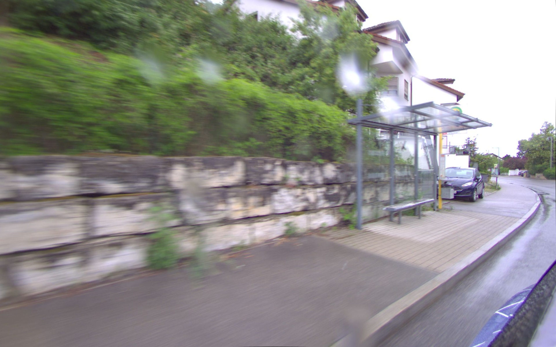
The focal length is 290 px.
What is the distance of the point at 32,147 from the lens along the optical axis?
372 cm

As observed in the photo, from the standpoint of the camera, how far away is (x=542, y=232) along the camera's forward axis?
7.11 meters

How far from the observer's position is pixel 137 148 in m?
4.45

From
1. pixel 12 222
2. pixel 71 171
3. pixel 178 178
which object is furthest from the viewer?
pixel 178 178

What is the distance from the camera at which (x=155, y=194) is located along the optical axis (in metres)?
3.83

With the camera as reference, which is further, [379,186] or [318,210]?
[379,186]

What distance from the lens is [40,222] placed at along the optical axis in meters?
3.02

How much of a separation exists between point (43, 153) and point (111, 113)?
888 millimetres

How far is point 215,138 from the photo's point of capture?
5.30m

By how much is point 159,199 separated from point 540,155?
268 ft

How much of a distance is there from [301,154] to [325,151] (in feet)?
3.55

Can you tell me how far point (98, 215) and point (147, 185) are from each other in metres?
0.70

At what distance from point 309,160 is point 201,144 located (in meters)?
2.29

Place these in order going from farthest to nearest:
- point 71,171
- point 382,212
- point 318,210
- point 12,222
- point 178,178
point 382,212
point 318,210
point 178,178
point 71,171
point 12,222

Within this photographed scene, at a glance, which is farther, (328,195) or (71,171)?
(328,195)

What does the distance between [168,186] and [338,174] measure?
3919 millimetres

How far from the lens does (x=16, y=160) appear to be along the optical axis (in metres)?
3.04

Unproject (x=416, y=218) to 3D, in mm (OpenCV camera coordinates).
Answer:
(3666, 1211, 7423)

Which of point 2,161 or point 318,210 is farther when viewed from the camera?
point 318,210

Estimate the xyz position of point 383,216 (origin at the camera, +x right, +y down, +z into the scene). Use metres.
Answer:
(2.83, 1.15, 7.47)

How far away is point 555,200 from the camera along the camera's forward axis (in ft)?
51.6

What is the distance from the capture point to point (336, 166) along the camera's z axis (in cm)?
661

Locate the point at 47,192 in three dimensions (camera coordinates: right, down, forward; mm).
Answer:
(-2509, 240, 3175)
